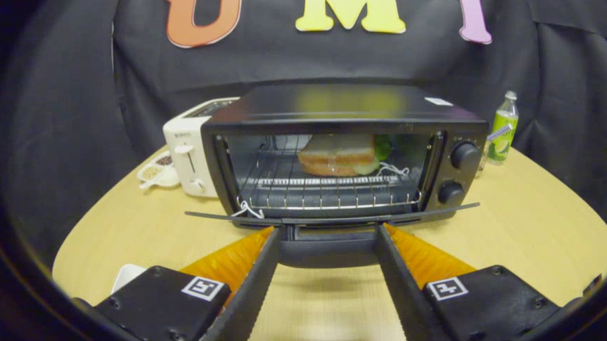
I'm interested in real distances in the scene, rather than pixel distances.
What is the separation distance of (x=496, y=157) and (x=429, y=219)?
12.62 inches

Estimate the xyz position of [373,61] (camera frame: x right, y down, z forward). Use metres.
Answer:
(0.196, -0.362, 0.567)

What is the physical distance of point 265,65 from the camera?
1.916ft

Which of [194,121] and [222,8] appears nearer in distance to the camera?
[194,121]

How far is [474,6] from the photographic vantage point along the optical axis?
0.42 meters

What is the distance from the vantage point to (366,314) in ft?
0.57

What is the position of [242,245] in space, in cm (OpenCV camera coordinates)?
(-3.9, 5.4, 13.2)

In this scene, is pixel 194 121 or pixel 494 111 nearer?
pixel 194 121

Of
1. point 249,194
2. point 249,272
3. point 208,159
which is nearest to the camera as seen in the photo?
point 249,272

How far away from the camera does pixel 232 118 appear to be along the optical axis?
0.23 metres

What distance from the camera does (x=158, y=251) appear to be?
25.0cm

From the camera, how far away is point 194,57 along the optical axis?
572 millimetres

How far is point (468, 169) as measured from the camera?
21.2cm

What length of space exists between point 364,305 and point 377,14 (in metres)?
0.79

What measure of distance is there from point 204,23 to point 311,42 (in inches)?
14.39

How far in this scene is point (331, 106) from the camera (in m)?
0.24

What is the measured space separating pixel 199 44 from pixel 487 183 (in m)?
0.87
